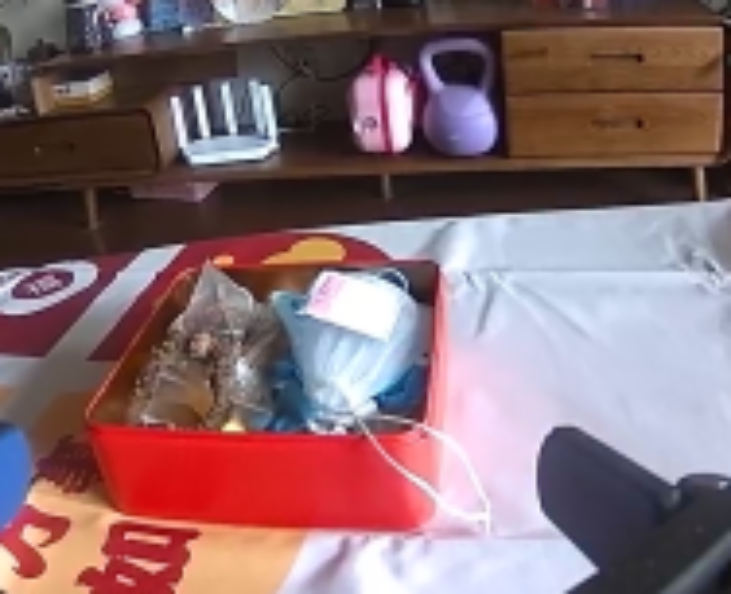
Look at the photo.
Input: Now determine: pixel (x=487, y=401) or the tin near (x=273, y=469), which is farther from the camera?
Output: Pixel (x=487, y=401), I'd say.
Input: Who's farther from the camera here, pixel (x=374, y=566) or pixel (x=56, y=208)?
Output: Pixel (x=56, y=208) is further.
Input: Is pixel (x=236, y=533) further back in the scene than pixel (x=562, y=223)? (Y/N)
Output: N
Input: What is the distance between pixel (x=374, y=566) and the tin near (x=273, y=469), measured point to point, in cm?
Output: Straight line: 6.8cm.
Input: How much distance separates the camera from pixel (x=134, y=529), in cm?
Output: Somewhere near 38.8cm.
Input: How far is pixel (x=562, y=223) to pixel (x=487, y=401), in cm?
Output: Approximately 25.6cm.
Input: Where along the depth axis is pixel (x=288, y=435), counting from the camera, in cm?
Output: Somewhere near 36.2cm.
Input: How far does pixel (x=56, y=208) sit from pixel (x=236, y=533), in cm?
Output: I get 198.9cm.
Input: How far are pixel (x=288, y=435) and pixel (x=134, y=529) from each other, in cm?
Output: Roughly 10.6cm.
